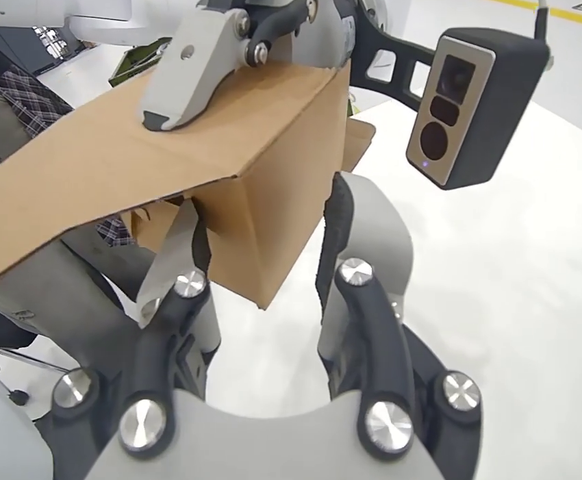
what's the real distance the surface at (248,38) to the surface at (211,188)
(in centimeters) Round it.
6cm

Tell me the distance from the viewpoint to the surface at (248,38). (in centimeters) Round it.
12cm

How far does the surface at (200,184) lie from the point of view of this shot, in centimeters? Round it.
9cm

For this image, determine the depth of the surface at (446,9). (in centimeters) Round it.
207cm

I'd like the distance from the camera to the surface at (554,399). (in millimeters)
288mm

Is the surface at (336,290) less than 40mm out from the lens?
nope

